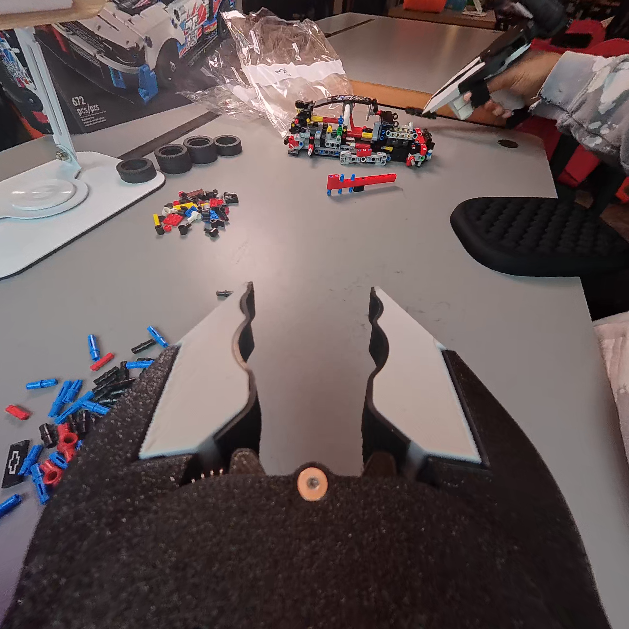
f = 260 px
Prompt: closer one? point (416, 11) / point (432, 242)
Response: Point (432, 242)

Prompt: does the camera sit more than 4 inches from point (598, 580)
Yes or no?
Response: Yes

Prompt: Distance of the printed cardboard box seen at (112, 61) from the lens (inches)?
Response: Approximately 16.0 inches

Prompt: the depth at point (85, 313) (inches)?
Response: Approximately 8.8 inches

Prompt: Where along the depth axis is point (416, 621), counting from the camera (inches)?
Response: Approximately 1.5 inches

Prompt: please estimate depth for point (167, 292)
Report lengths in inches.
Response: Approximately 9.5 inches

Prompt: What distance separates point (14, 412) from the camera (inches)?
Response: Approximately 6.7 inches

